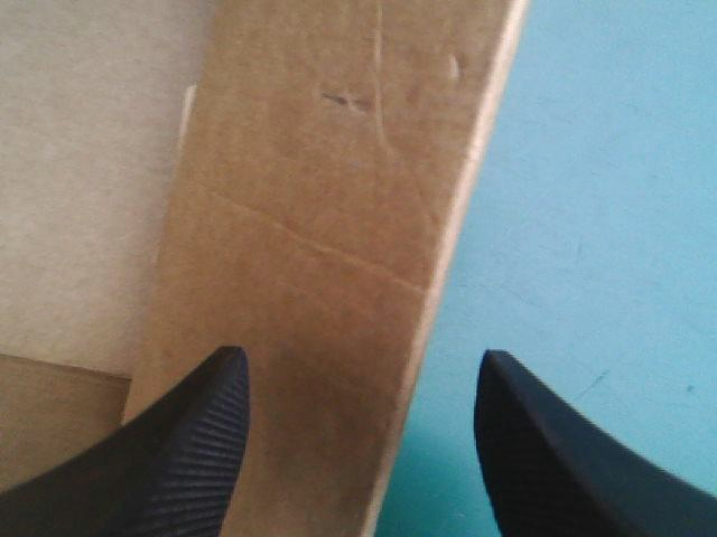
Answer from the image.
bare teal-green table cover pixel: (605, 225)
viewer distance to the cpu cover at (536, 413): Not in this picture.
